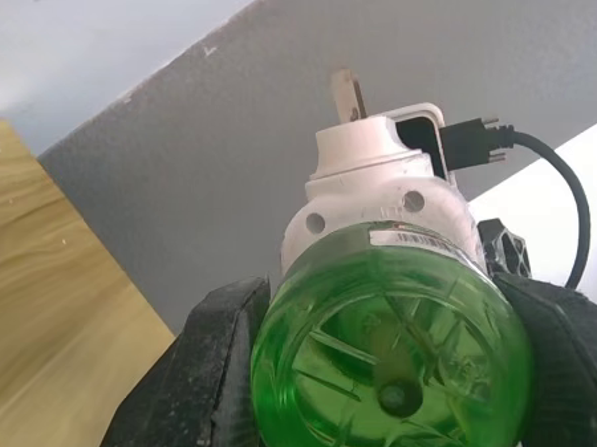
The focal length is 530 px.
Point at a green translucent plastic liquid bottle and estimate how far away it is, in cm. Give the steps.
Location: (393, 365)
Endpoints: (269, 309), (519, 434)
Size in the image = √((519 − 269)² + (434 − 309)²) = 280 px
Real size ≈ 4.1 cm
Distance = focal length × real size ÷ size in the image = 530 × 4.1 ÷ 280 = 7.8 cm
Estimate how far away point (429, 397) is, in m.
0.077
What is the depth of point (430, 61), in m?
0.693
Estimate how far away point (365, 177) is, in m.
0.137
